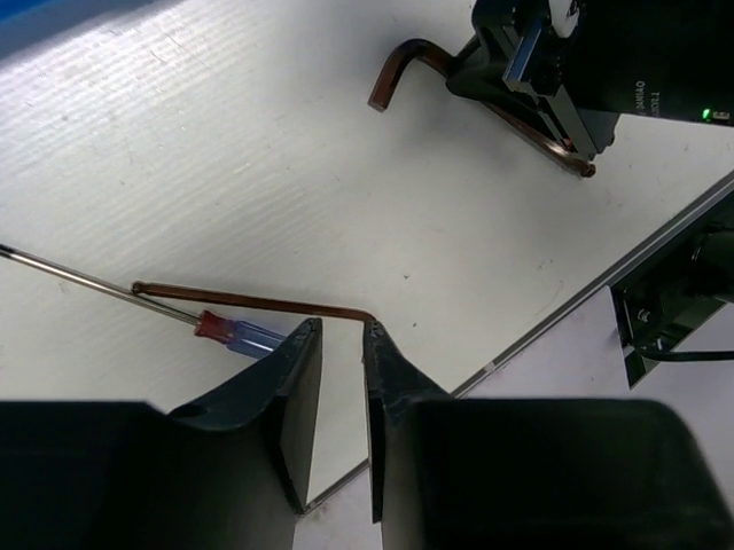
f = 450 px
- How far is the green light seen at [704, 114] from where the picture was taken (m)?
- approximately 0.149 m
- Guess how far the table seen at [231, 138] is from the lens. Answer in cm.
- approximately 22.7 cm
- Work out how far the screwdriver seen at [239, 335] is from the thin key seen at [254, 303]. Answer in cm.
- approximately 2.0 cm
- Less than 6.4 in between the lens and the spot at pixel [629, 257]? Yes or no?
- no
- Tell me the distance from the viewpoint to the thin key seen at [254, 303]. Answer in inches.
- approximately 9.9 in
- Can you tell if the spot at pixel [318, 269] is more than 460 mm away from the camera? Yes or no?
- no
